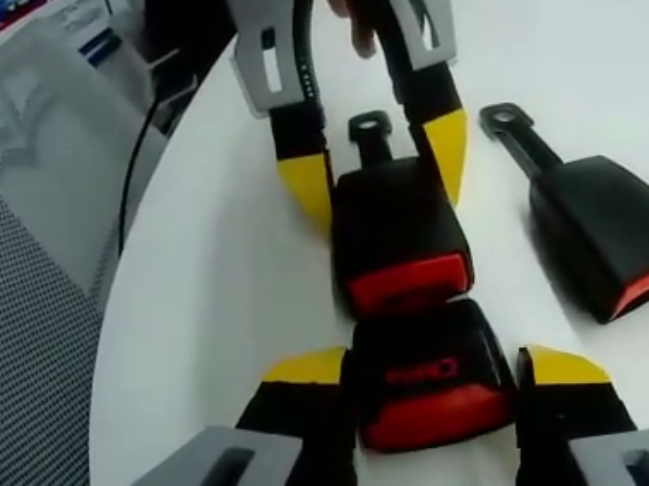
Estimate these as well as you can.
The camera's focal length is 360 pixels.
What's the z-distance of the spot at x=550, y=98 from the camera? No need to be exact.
Its depth is about 20 cm.
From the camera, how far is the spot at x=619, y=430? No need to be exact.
5 cm, roughly.
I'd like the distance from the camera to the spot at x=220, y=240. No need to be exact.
Close to 21 cm.
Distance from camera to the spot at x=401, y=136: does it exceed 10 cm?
yes
